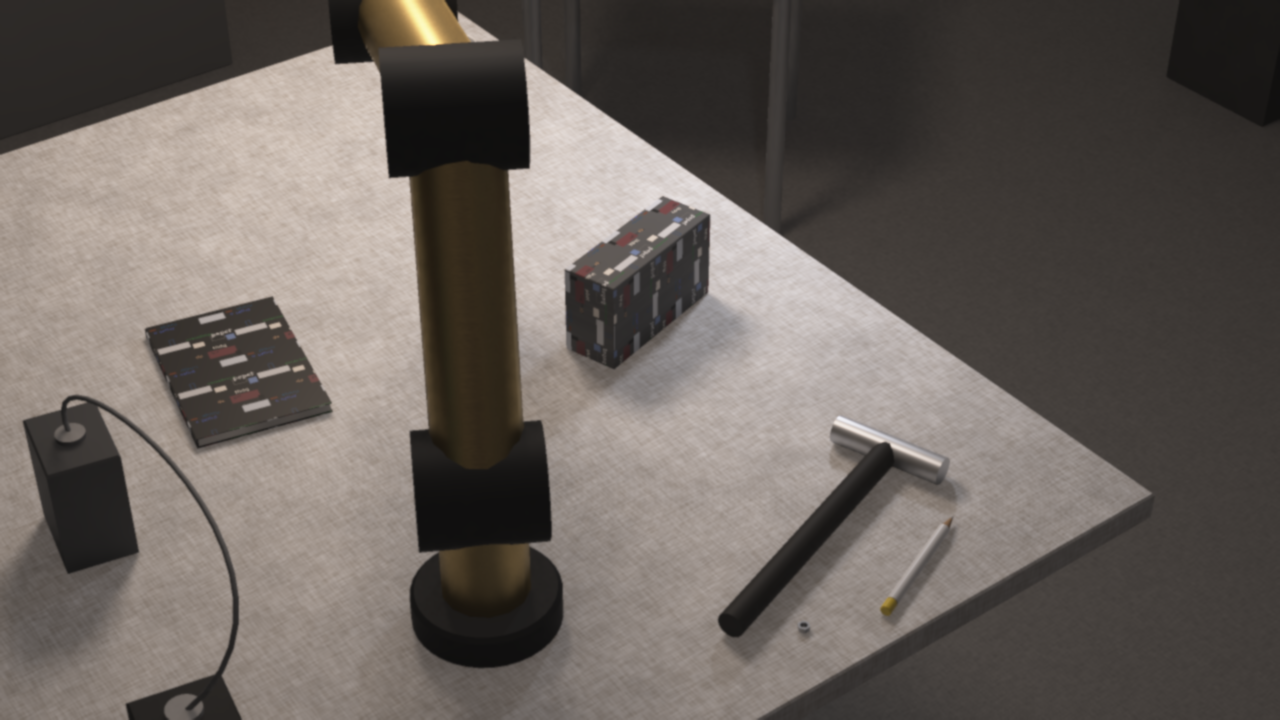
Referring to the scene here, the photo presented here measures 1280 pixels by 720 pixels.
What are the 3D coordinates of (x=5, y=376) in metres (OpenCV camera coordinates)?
(-0.614, 0.016, 2.021)

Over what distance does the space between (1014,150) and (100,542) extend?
2.157m

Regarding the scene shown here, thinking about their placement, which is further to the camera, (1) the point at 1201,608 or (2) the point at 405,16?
(1) the point at 1201,608

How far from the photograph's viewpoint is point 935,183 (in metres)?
3.488

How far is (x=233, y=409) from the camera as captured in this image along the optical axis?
6.439 feet

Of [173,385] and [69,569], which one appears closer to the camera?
[69,569]

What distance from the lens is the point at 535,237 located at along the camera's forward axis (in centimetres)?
221.6

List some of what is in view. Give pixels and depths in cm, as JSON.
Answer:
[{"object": "book", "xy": [237, 371], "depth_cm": 200.9}, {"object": "hammer", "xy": [832, 513], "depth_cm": 182.7}]

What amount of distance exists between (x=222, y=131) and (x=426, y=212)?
901 mm

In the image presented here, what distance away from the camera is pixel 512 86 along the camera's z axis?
151.8cm

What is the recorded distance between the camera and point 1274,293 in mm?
3235

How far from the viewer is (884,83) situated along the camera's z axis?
3.757m

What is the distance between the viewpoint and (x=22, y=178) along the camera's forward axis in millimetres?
2308

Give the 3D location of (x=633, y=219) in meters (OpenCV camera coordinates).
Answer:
(-0.006, -0.139, 2.069)

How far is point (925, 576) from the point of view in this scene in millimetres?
1797

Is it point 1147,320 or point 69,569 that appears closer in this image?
point 69,569

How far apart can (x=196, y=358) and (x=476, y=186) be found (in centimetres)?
58.3

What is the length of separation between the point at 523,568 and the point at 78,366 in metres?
0.585
